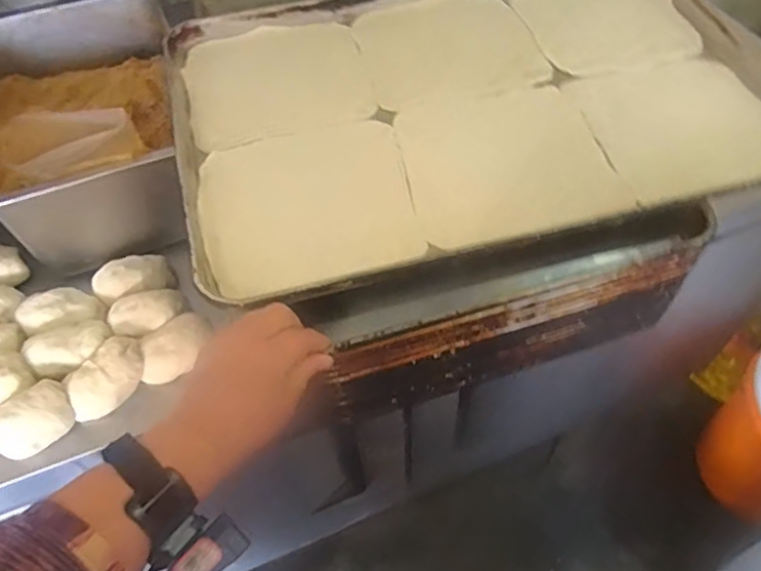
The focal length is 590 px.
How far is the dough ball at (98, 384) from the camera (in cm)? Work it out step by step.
Edges: (73, 411), (140, 348)
Actual size ~ 9.3 cm
Size in pixels = sqrt((140 - 73)**2 + (411 - 348)**2) = 92 px
Depth = focal length * actual size / size in pixels = 590 * 9.3 / 92 = 59.6 cm
